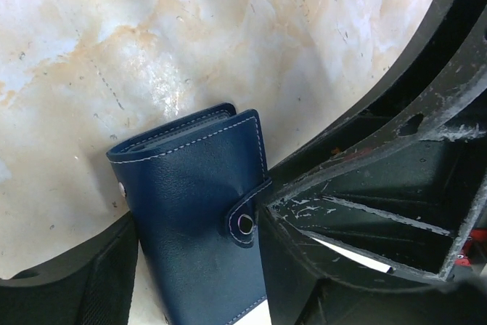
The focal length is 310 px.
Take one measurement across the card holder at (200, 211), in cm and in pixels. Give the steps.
Real span ≈ 10.7 cm
Opposite edges: (177, 120), (246, 313)
Span in pixels = √((246 − 177)² + (313 − 120)²) = 205 px
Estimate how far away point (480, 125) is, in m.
0.097
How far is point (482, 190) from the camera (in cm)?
10.2
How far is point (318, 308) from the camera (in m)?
0.073
